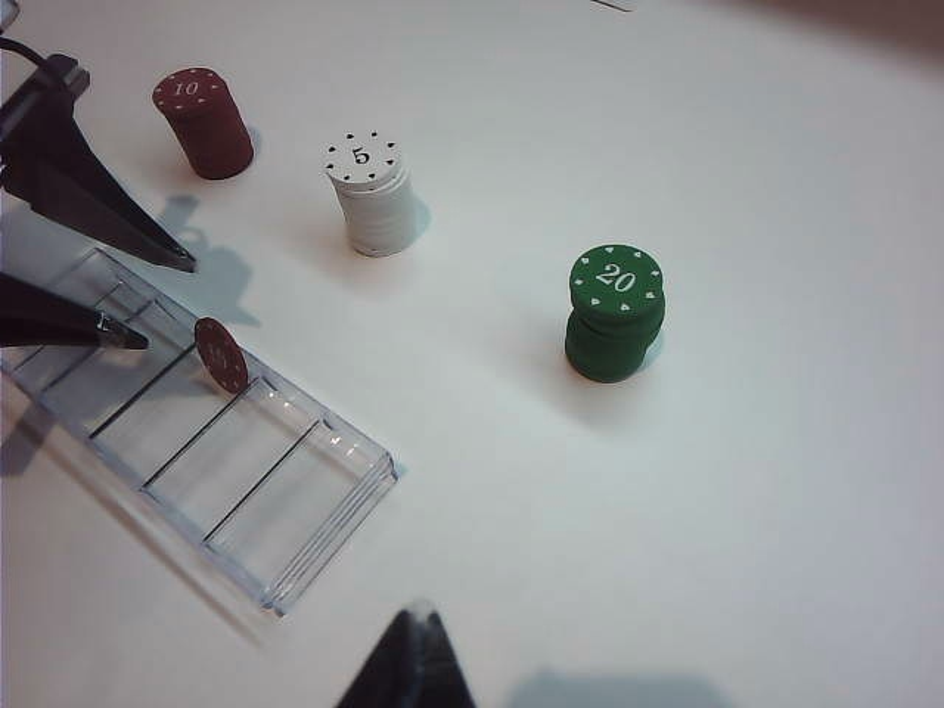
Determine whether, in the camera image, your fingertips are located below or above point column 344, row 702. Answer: The fingertips appear above point column 344, row 702 in the camera image.
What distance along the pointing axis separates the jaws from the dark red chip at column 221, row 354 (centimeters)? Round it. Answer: Approximately 20 centimeters.
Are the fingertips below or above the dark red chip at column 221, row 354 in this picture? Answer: The fingertips appear below the dark red chip at column 221, row 354 in the picture.
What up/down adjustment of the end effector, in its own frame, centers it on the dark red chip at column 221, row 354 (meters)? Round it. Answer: Go 0.08 meters down.
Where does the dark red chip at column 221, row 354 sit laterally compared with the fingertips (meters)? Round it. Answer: Around 0.12 meters left.
